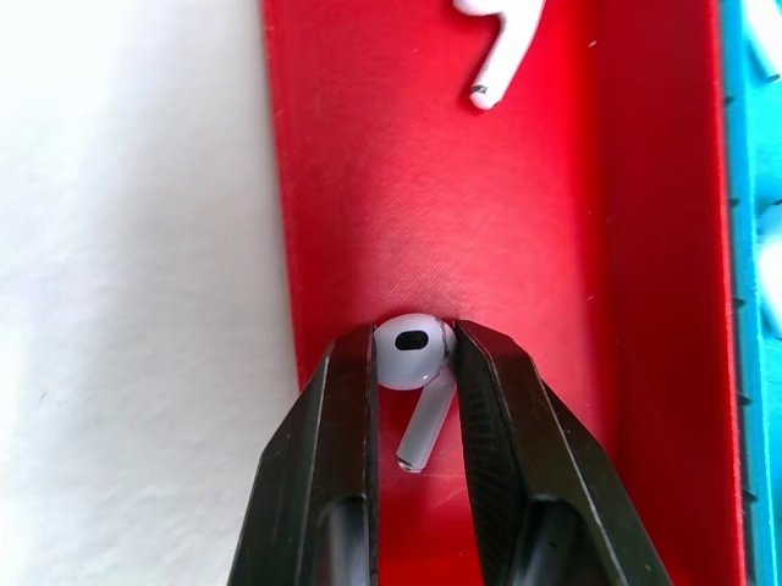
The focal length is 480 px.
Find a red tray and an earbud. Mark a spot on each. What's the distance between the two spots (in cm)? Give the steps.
Red tray: at (555, 219), depth ≈ 11.0 cm
Earbud: at (413, 342), depth ≈ 9.1 cm
Gap across the image ≈ 4.3 cm
Depth gap = 11.0 − 9.1 = 1.9 cm
Straight-line distance = √(gap across the image² + depth gap²) = √(4.3² + 1.9²) = 4.7 cm
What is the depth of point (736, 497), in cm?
8.8
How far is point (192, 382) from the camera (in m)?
0.106
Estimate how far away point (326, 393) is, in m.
0.069
